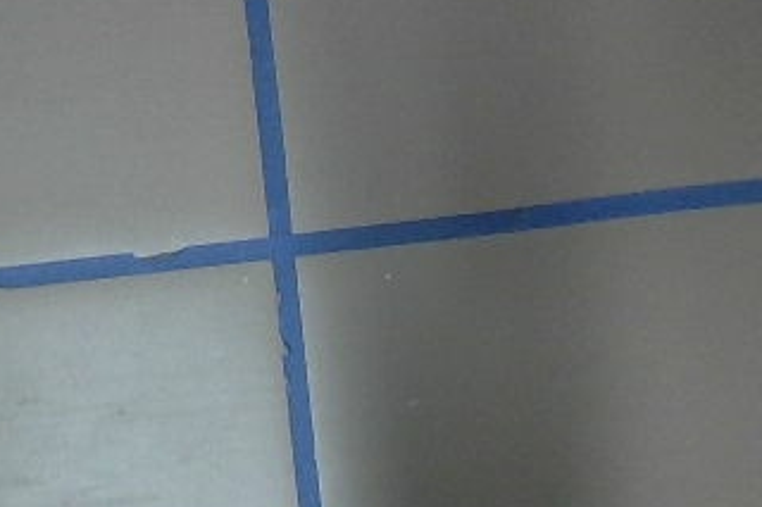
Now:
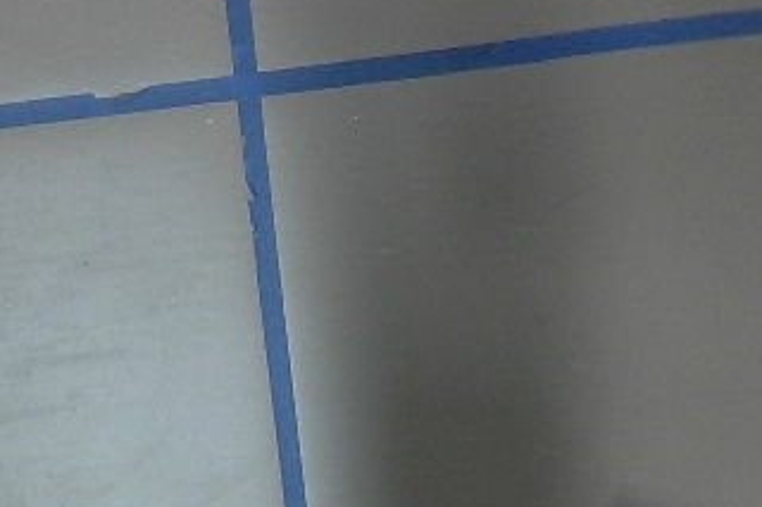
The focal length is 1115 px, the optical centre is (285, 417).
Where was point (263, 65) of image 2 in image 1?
[297, 227]
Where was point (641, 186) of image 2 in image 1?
[668, 343]
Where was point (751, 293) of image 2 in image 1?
out of view
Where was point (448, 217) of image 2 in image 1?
[478, 372]
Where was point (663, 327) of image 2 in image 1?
[691, 479]
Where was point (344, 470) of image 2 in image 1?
out of view
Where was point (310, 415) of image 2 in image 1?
out of view
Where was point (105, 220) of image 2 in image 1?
[142, 371]
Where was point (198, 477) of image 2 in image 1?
out of view
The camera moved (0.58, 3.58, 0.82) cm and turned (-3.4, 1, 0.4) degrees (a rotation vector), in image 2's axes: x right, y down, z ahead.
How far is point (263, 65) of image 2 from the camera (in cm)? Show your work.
In image 1: (297, 227)
Lens distortion: small
With the camera's turn undone = (297, 227) rotated by (3.4, -1, -0.4) degrees = (276, 158)
Shift in y = 158 - 65 = 93 px
Pixels from centre = 158 - 417 = -259 px
Depth = (focal length · move down - pixels from centre · move ahead) / shift = (1115 · 3.58 - (-259) · 0.82) / 93 = (3991.7 - (-212.38)) / 93 = 4204.08 / 93 = 45.2 cm
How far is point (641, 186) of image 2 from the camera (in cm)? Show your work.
In image 1: (668, 343)
Lens distortion: small
With the camera's turn undone = (668, 343) rotated by (3.4, -1, -0.4) degrees = (648, 274)
Shift in y = 274 - 186 = 88 px
Pixels from centre = 274 - 417 = -143 px
Depth = (focal length · move down - pixels from centre · move ahead) / shift = (1115 · 3.58 - (-143) · 0.82) / 88 = (3991.7 - (-117.26)) / 88 = 4108.96 / 88 = 46.7 cm
